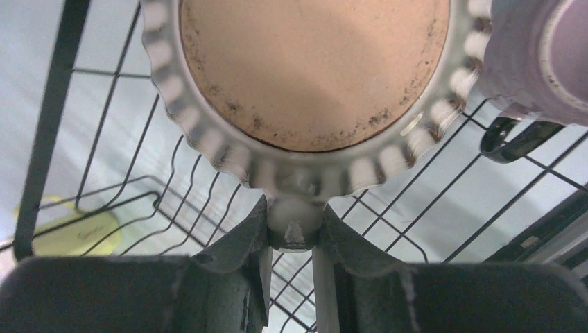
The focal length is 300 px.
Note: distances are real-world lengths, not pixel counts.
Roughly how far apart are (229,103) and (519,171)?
266mm

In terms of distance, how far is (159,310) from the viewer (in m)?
0.03

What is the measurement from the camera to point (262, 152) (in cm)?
10.8

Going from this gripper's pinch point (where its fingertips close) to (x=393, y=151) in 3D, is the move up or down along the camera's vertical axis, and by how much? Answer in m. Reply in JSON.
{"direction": "up", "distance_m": 0.022}

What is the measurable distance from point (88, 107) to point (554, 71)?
0.47m

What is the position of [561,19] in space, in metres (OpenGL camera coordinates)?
(0.124, 0.069, -0.139)

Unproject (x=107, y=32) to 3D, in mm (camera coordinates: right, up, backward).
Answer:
(-223, 158, -348)

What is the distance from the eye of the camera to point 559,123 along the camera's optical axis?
15.7 cm

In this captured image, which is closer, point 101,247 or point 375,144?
point 375,144

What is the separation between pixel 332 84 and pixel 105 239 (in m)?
0.42

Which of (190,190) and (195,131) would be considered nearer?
(195,131)

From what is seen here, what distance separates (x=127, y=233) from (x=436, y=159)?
1.370 ft

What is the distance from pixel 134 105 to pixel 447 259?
1.296 feet

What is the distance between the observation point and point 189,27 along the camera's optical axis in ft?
0.32

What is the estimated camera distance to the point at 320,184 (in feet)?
0.35

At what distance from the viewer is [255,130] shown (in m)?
0.11

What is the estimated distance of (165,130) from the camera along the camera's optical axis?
35.9 centimetres

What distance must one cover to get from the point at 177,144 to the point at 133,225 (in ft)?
0.51

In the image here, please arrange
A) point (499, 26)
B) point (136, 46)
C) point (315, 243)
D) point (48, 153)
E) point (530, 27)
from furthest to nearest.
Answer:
point (136, 46), point (48, 153), point (499, 26), point (530, 27), point (315, 243)

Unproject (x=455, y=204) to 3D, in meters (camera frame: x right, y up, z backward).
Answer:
(0.150, -0.035, -0.280)

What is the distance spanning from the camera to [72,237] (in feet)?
1.18

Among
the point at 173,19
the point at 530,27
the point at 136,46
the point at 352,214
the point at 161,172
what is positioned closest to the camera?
the point at 173,19

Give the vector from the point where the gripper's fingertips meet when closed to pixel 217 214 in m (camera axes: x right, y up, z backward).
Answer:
(-0.096, -0.041, -0.219)

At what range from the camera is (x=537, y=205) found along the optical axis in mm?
263

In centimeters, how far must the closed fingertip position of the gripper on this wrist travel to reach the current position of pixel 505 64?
14.8

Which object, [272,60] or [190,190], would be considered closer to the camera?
[272,60]

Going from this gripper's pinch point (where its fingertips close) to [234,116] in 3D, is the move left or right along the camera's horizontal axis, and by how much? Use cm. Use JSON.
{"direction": "left", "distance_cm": 2.0}
